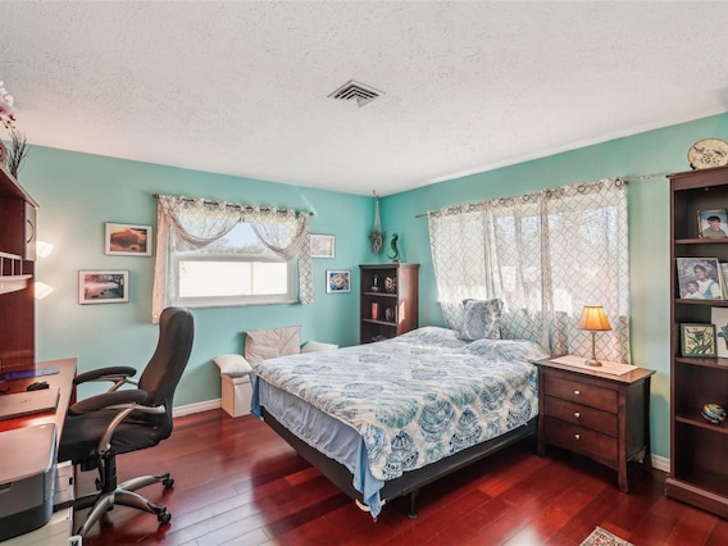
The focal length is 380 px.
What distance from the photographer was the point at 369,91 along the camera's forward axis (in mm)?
2251

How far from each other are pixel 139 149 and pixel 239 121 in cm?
124

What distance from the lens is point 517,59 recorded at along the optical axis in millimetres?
1920

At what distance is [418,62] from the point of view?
195cm

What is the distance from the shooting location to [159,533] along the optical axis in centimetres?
209

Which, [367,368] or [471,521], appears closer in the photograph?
[471,521]

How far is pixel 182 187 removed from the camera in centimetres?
394

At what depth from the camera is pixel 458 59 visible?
1927 mm

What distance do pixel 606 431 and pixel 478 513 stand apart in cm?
107

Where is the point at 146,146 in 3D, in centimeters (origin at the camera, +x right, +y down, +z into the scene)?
(-185, -108, 328)

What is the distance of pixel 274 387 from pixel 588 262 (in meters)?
2.74

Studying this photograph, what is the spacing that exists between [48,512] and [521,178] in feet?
12.6

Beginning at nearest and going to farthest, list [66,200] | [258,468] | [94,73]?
[94,73], [258,468], [66,200]

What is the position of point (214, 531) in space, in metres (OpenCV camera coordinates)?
(-0.82, 1.42, 2.11)

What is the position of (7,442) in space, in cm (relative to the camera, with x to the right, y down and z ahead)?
(-115, 55, 124)

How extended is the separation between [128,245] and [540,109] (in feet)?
12.1

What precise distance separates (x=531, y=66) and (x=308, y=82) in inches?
47.3

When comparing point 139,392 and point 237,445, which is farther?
point 237,445

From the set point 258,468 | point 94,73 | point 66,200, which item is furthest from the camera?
point 66,200

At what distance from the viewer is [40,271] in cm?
328

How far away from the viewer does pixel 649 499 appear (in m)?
2.38

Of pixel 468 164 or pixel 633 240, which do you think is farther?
pixel 468 164

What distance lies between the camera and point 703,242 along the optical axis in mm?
2350
